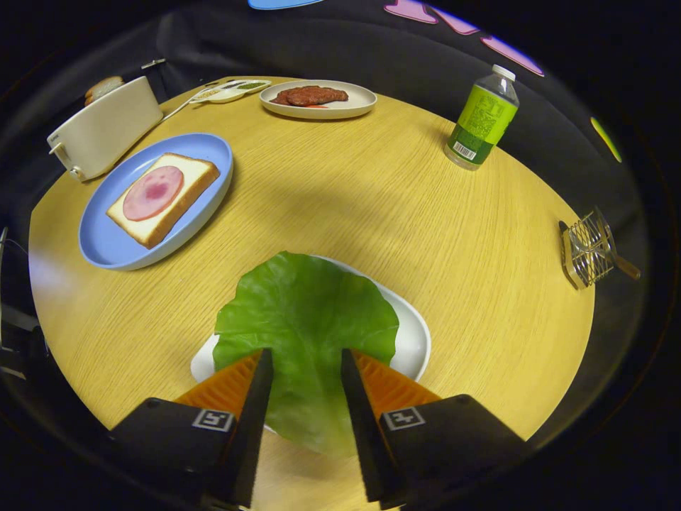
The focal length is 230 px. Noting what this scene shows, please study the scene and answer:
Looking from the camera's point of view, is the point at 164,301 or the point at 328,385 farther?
the point at 164,301

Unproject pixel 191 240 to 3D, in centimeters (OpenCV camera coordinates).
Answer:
(-13.9, -1.8, 18.6)

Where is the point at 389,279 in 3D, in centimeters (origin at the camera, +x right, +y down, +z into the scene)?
(4.1, 2.2, 18.6)

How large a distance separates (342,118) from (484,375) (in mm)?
416

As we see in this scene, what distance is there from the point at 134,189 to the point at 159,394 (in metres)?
0.242

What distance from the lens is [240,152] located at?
0.249 meters

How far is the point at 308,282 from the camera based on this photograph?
15.7 cm

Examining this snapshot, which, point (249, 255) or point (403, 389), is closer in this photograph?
point (403, 389)

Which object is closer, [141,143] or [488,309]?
[488,309]

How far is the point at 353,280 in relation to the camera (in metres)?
0.159

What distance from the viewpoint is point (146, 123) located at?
0.823 feet

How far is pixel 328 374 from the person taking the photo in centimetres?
13.1

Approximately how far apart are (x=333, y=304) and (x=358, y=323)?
2.3cm

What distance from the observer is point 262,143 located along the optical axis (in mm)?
261

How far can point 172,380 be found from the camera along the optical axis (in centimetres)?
12.6

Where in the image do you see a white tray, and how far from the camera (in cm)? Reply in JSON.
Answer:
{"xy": [414, 341], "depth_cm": 15.5}

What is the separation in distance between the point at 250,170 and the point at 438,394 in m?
0.312

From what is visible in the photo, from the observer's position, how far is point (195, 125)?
287 millimetres
